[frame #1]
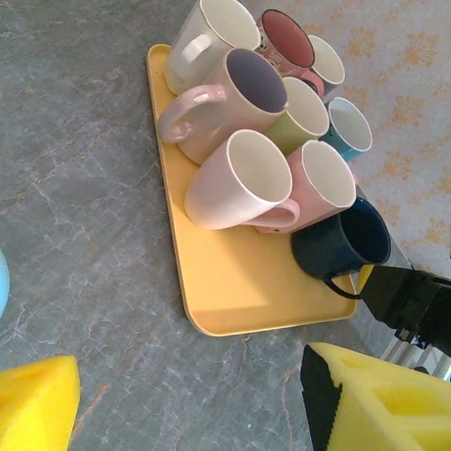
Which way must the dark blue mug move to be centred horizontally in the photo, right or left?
Left
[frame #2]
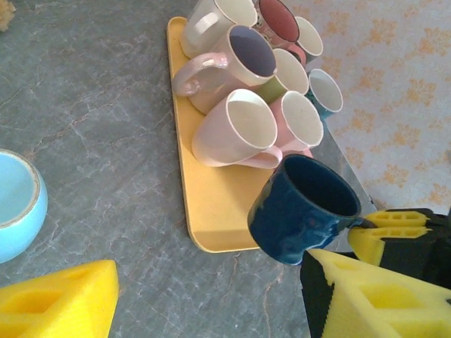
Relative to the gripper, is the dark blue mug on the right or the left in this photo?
Right
